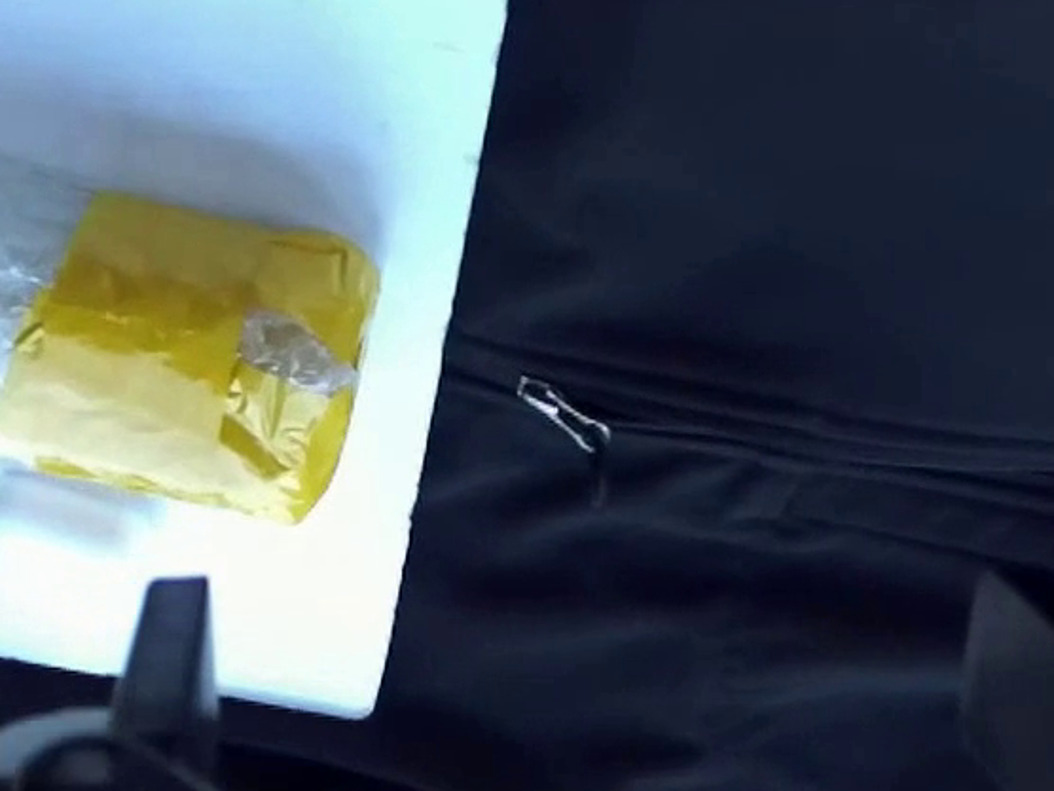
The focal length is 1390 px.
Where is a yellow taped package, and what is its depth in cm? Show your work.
Location: (175, 395)
Opposite edges: (28, 318), (354, 389)
Size in pixels = √((354 - 28)² + (389 - 318)²) = 334 px
Physical size ≈ 7.7 cm
Depth = focal length · physical size / size in pixels = 1390 · 7.7 / 334 = 32.0 cm
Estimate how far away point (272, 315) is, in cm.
32.4
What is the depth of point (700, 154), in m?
0.344
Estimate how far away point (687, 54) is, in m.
0.330
